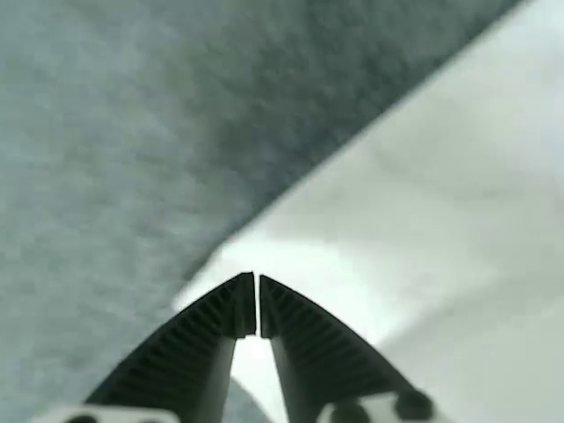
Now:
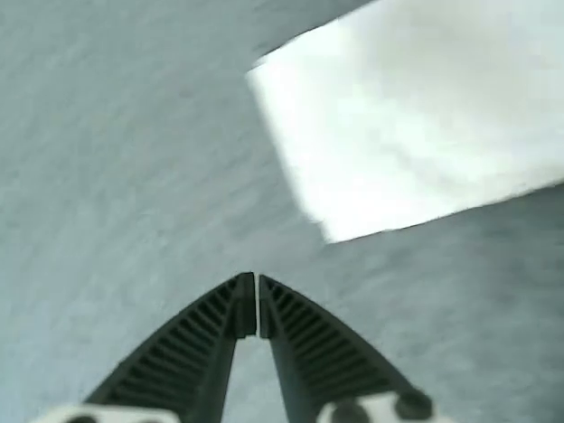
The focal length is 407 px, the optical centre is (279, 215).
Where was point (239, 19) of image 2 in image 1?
[131, 231]
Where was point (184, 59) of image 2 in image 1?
[76, 300]
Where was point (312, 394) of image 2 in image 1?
on the gripper
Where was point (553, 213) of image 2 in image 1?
out of view
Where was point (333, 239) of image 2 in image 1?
out of view
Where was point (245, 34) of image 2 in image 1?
[147, 251]
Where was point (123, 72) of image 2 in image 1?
[4, 331]
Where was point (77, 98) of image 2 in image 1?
out of view
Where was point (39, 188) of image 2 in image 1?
out of view
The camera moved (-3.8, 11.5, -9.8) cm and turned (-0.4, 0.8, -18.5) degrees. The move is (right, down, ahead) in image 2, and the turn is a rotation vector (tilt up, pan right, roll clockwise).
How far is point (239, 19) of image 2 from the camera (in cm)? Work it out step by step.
Same point in image 1: (131, 231)
Lens distortion: small
With the camera's turn undone = (131, 231) rotated by (0.4, -0.8, 18.5) degrees = (128, 179)
Disparity in y = 179 − 19 = 160 px
Pixels from centre = 179 − 215 = -36 px
Depth = (focal length × move down − pixels from centre × move ahead) / disparity = (407 × 11.5 − (-36) × (-9.8)) / 160 = (4680.5 − 352.8) / 160 = 4327.7 / 160 = 27.0 cm
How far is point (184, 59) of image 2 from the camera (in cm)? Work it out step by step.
Same point in image 1: (76, 300)
Lens distortion: small
With the camera's turn undone = (76, 300) rotated by (0.4, -0.8, 18.5) degrees = (53, 228)
Disparity in y = 228 − 59 = 169 px
Pixels from centre = 228 − 215 = 13 px
Depth = (focal length × move down − pixels from centre × move ahead) / disparity = (407 × 11.5 − 13 × (-9.8)) / 169 = (4680.5 − (-127.4)) / 169 = 4807.9 / 169 = 28.4 cm
